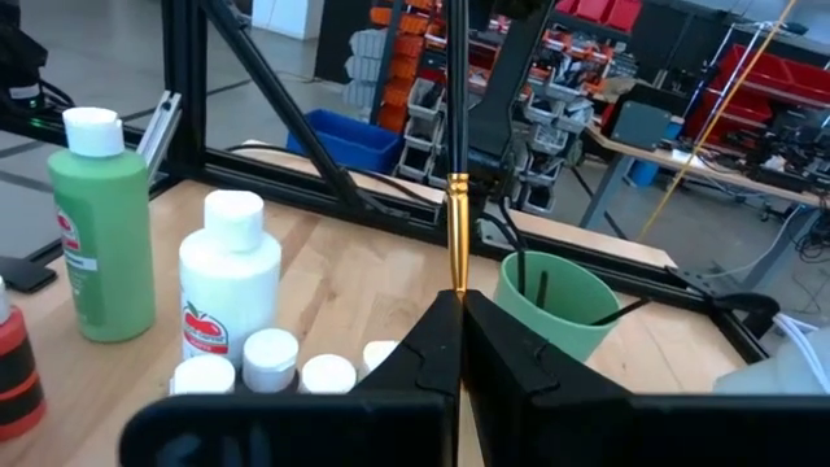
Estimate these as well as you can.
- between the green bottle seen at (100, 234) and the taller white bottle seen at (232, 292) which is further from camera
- The green bottle.
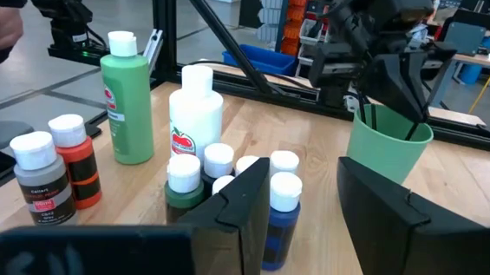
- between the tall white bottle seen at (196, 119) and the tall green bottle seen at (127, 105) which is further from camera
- The tall green bottle.
